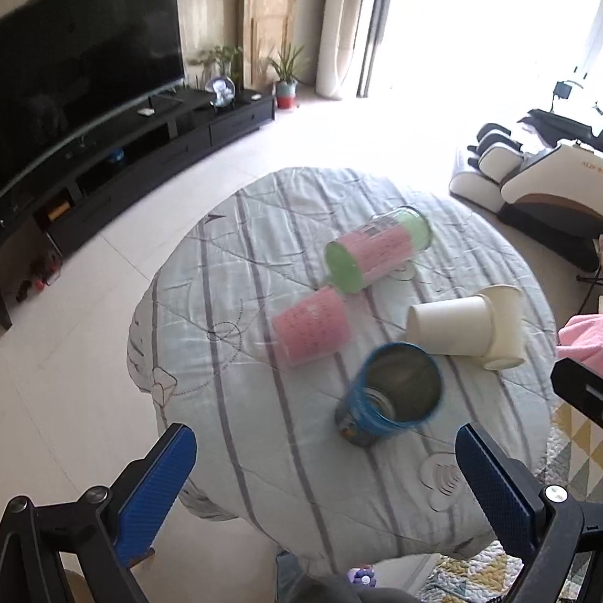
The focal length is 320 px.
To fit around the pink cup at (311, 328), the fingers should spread 6.9 cm.
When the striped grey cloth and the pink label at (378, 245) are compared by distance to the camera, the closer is the striped grey cloth.
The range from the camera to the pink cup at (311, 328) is 29.8 cm.
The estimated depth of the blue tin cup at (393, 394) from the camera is 26.5 cm.
